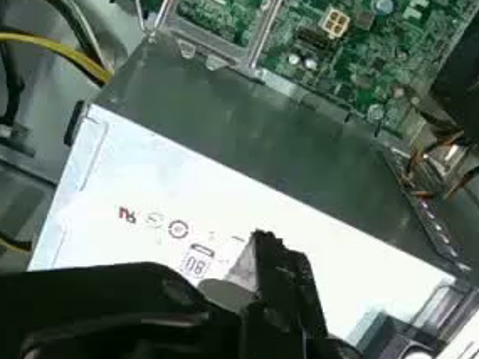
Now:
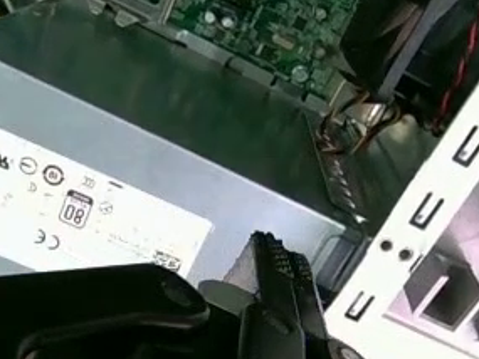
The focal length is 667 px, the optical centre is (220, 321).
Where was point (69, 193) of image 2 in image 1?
[192, 246]
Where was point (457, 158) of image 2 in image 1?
out of view
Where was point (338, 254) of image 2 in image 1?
[447, 303]
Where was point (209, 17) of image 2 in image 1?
[292, 59]
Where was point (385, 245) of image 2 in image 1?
out of view
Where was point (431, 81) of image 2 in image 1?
out of view
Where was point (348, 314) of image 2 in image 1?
out of view
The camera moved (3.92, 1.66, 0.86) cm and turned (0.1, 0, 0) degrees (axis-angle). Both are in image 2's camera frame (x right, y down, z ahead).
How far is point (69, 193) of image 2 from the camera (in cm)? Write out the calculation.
In image 1: (192, 246)
Lens distortion: small
Corrected for the turn = (192, 246) rotated by (-0.1, 0, 0) degrees = (192, 247)
Parallax in x = 192 - 69 = 123 px
Pixels from centre = 192 - 220 = -28 px
Depth = (focal length * move right - pixels from centre * move ahead) / parallax = (667 * 3.92 - (-28) * 0.86) / 123 = (2614.64 - (-24.08)) / 123 = 2638.72 / 123 = 21.5 cm
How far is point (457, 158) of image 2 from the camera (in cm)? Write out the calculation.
In image 1: out of view, so can't triangulate
Estimated depth ≈ 18.9 cm
